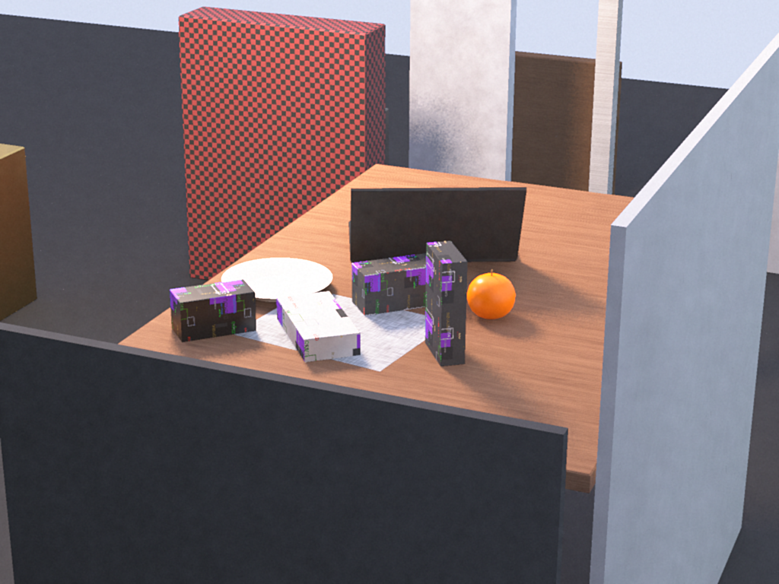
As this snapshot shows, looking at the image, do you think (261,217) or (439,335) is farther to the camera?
(261,217)

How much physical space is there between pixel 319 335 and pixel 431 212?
40.9cm

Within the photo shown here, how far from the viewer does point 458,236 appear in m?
2.84

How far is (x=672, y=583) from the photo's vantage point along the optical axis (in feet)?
8.88

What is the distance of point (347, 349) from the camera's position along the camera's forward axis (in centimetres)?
249.8

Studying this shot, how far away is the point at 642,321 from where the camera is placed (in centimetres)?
216.8

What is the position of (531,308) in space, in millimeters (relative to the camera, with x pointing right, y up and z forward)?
(239, -28, 2693)

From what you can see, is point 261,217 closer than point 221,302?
No

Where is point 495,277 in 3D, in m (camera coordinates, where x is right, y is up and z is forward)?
(0.174, 0.023, 2.624)

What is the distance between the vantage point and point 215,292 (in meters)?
2.57

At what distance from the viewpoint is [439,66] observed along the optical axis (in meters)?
4.91

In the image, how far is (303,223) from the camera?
3.08 m

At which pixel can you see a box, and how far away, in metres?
(389, 284), 2.654 metres

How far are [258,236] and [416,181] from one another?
1.35m

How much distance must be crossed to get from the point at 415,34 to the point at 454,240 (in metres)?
2.18

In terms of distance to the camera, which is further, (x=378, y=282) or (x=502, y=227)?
(x=502, y=227)

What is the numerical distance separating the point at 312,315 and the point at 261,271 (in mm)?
290

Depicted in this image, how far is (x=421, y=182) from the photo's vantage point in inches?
131.01
